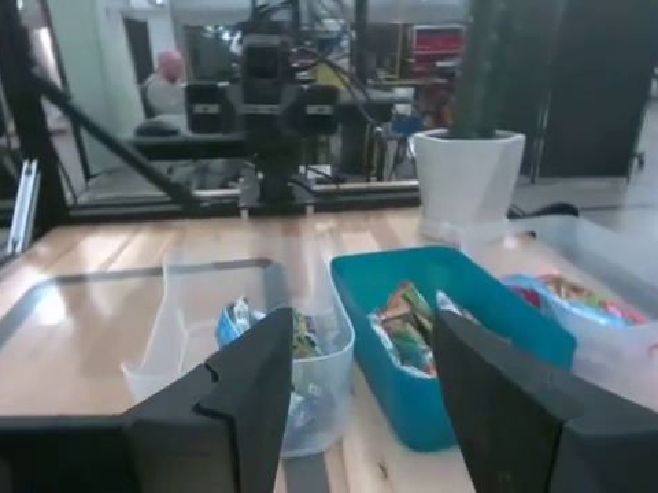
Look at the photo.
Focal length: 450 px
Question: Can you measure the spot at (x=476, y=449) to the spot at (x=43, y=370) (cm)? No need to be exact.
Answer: around 41 centimetres

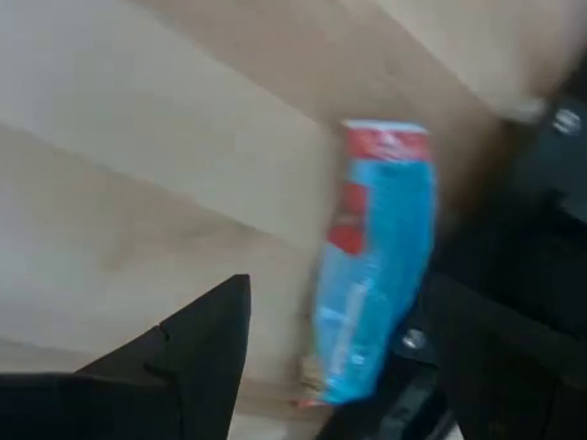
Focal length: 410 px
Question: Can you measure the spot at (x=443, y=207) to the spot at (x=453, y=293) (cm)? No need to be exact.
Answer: around 10 centimetres

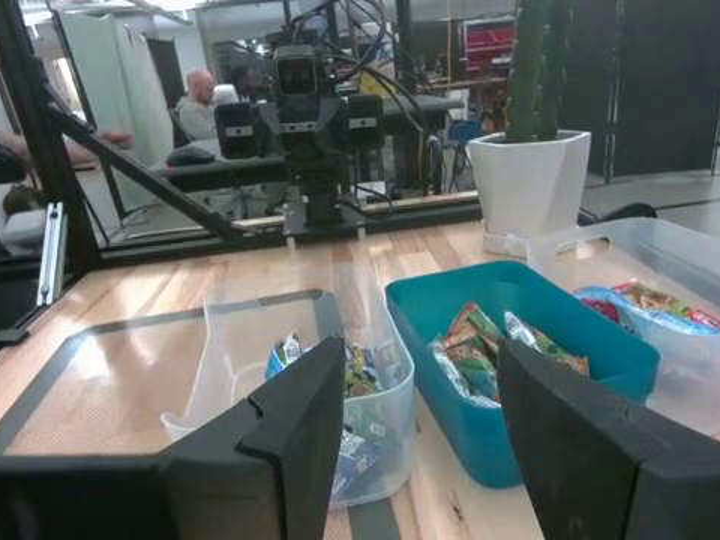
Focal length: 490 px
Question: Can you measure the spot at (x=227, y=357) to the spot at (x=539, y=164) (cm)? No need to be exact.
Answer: around 41 centimetres

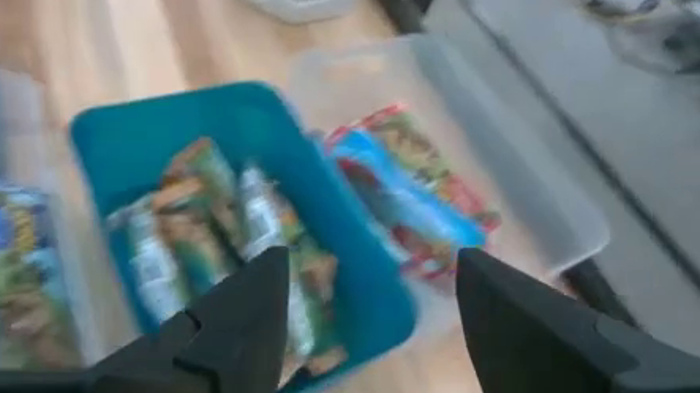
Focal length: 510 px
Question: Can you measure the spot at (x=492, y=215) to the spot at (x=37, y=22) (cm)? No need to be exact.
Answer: around 39 centimetres

